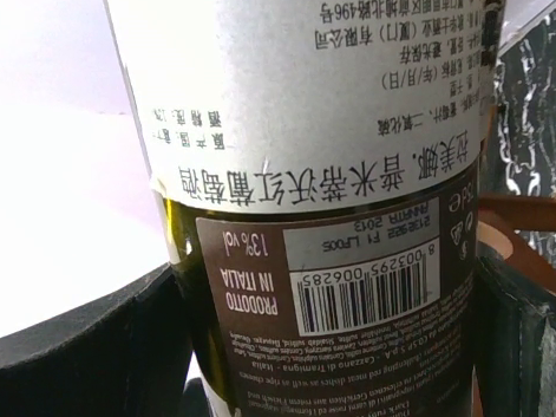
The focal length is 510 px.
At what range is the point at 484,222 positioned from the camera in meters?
0.38

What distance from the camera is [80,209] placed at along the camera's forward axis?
3.061ft

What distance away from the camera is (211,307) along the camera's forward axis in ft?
0.33

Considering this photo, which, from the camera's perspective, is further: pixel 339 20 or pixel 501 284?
pixel 501 284

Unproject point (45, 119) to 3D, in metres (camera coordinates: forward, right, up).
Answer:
(0.952, -0.392, 0.152)

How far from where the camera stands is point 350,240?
86 mm

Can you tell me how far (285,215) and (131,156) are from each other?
915mm

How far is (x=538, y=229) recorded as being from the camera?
1.392ft

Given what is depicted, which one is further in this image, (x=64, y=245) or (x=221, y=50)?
(x=64, y=245)

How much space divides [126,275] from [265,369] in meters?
0.86

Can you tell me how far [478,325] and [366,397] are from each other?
0.118ft

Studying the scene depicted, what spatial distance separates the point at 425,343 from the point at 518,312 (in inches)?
0.76

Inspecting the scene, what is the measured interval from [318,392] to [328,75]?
0.06 metres

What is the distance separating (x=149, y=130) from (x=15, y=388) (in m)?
0.04

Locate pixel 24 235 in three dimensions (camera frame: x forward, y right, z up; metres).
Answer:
(0.915, -0.408, -0.044)

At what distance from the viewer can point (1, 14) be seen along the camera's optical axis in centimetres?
69.3

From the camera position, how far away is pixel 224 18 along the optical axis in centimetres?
7.5

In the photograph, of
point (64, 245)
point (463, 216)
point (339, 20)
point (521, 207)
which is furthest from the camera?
point (64, 245)

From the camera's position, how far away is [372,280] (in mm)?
89

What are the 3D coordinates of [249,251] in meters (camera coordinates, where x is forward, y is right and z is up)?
(0.089, -0.004, -0.007)

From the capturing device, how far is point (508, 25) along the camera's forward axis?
58.2 cm

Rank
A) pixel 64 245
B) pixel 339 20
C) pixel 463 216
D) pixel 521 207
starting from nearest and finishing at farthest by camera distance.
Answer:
pixel 339 20 → pixel 463 216 → pixel 521 207 → pixel 64 245
